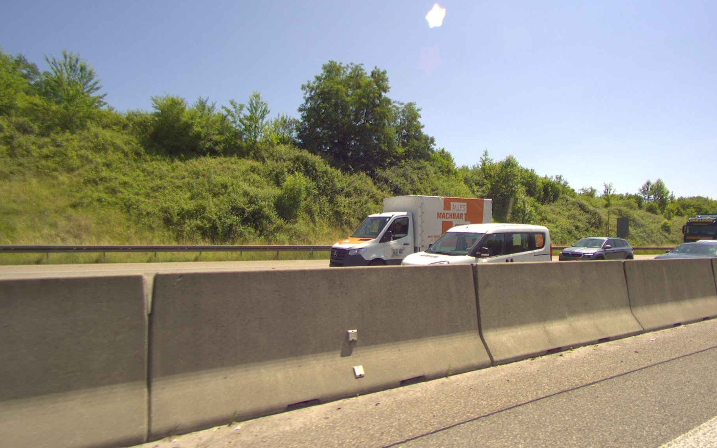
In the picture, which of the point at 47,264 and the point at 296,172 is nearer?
the point at 47,264

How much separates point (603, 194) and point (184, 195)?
2597 inches

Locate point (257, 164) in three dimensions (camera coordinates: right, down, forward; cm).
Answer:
(-786, -444, 3019)

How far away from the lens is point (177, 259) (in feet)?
57.3

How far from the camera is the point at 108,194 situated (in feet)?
77.1

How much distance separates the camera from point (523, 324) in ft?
16.6

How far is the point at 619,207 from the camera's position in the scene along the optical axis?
5193 cm

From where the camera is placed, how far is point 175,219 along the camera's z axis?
74.6ft

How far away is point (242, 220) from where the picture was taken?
24747 millimetres

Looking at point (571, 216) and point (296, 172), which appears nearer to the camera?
point (296, 172)

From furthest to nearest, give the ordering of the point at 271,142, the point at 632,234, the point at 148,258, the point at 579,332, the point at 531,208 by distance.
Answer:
the point at 632,234 → the point at 531,208 → the point at 271,142 → the point at 148,258 → the point at 579,332

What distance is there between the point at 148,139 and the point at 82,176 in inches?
306

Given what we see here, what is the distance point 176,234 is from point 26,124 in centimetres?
1401

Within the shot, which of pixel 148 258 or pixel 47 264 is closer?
pixel 47 264

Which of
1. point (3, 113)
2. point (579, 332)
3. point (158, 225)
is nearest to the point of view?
point (579, 332)

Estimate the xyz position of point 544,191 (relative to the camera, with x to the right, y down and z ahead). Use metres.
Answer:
(23.76, -3.97, 49.25)

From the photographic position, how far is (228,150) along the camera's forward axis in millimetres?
34060

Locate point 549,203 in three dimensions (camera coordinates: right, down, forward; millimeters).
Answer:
(22795, -2295, 45882)

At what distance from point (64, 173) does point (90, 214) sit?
509 centimetres

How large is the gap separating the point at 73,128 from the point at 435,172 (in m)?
30.5

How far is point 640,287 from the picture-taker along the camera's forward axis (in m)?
6.72

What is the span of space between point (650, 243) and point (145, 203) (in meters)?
47.9

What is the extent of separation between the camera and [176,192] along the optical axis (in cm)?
2473
